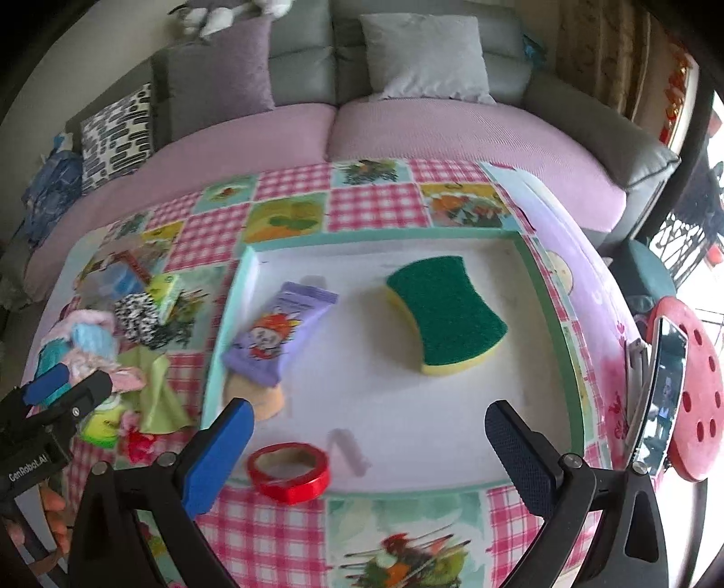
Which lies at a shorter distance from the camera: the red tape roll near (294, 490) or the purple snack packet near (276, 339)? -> The red tape roll is closer.
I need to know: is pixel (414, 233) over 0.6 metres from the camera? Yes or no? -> No.
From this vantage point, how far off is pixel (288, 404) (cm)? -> Depth: 21.4 centimetres.
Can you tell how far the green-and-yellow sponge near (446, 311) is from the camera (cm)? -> Somewhere near 21.1 centimetres.
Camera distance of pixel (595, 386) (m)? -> About 0.195 metres.
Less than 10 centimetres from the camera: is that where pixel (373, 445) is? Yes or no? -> No.
